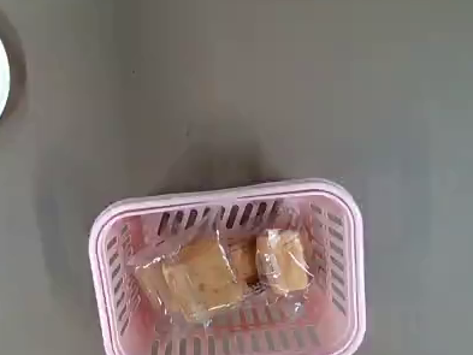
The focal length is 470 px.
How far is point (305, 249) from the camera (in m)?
0.582
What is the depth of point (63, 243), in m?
0.633
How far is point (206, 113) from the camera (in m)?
0.589
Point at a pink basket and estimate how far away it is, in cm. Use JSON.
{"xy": [260, 341], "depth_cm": 49.4}
